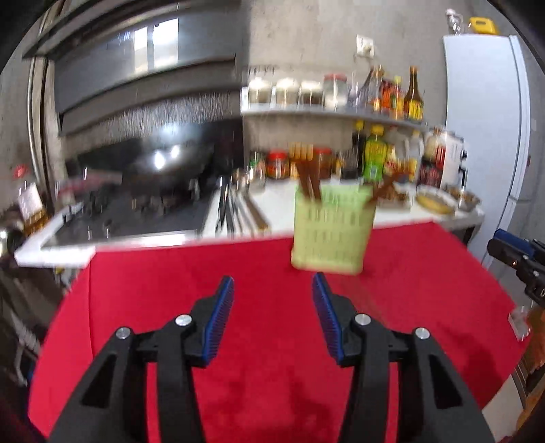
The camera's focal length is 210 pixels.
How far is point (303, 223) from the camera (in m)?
0.34
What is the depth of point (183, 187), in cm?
59.5
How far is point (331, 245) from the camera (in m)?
0.36
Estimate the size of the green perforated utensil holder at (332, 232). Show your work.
True size ≈ 16.5 cm
Edges: (330, 271), (336, 185)
Size in the image = √((336 - 330)² + (271 - 185)²) = 86 px
